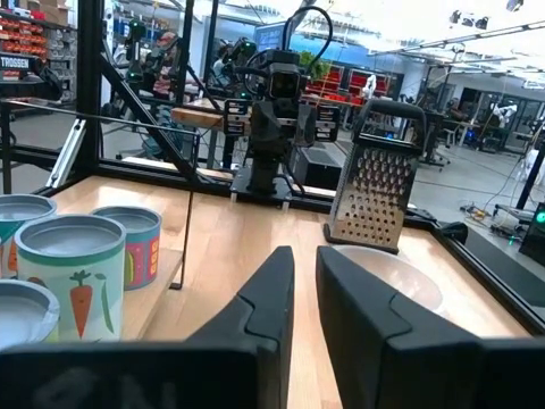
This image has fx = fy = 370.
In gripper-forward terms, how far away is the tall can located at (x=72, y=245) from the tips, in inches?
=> 4.6 inches
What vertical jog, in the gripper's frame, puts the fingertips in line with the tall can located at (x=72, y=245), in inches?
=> down 2.1 inches
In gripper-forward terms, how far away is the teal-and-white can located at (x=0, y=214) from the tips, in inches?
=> 7.8 inches
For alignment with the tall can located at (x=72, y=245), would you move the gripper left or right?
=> left
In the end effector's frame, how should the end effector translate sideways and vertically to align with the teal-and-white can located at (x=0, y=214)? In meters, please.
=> left 0.251 meters, down 0.066 meters
